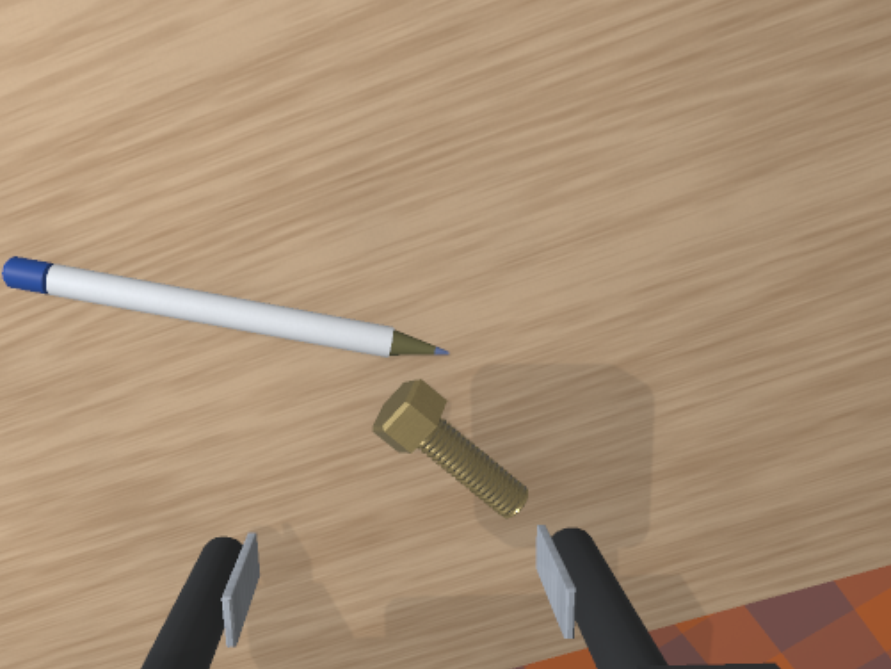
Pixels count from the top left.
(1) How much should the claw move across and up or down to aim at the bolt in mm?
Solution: 7 right, 29 up
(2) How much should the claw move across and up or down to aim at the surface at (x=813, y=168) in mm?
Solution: 95 right, 88 up
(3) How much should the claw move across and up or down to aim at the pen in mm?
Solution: 43 left, 56 up
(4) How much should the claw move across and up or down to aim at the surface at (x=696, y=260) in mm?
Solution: 71 right, 67 up
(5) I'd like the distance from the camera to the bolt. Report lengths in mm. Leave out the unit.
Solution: 145
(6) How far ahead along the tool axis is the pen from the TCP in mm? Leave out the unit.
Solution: 10
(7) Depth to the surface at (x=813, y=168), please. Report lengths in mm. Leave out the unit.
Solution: 144
